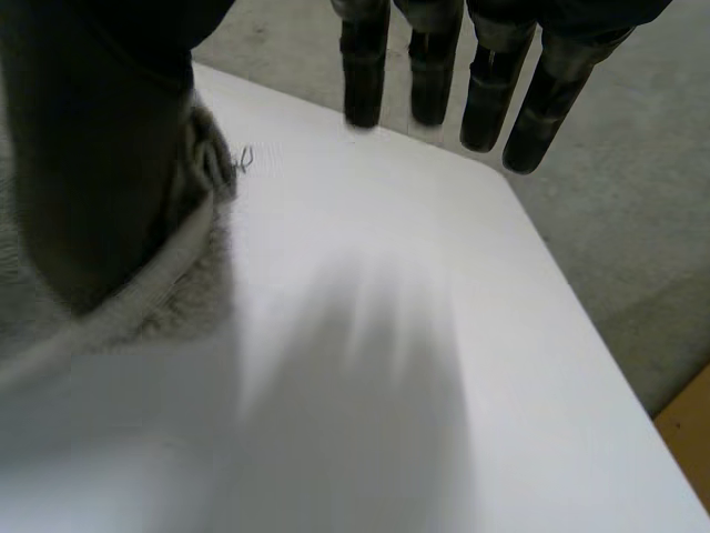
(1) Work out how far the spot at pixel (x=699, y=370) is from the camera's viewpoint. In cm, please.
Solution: 88.5cm
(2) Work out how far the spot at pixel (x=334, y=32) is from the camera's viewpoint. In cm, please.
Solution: 67.1cm
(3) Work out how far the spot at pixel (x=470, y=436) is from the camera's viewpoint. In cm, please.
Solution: 22.7cm
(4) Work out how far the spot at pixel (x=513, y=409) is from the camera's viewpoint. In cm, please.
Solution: 25.4cm
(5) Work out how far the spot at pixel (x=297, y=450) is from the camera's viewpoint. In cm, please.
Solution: 19.0cm
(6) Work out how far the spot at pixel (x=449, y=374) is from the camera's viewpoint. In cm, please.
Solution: 25.9cm
